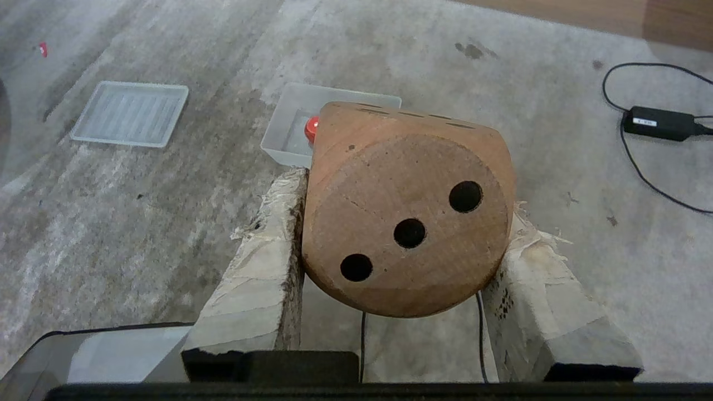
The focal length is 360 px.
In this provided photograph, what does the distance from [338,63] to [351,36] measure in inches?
3.70

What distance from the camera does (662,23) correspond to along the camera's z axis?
84.0 centimetres

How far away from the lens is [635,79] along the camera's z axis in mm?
787

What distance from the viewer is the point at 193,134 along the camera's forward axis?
34.00 inches

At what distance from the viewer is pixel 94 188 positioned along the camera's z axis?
83.6cm

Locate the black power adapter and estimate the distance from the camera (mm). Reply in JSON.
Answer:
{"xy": [657, 122], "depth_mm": 709}

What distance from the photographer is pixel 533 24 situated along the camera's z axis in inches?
34.72

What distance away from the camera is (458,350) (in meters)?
0.61

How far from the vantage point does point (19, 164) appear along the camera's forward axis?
2.924 feet

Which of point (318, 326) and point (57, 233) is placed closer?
point (318, 326)

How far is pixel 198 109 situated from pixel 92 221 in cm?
35.1

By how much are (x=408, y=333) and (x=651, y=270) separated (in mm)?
453

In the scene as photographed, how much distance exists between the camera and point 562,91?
0.80 meters

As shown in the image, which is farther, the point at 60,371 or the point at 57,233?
the point at 57,233

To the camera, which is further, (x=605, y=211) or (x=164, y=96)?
(x=164, y=96)

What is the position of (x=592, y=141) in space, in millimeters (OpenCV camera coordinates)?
(489, -130, 741)

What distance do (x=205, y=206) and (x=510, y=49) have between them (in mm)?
800

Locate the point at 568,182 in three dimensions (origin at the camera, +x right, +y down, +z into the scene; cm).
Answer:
(42.1, -4.2, 71.3)
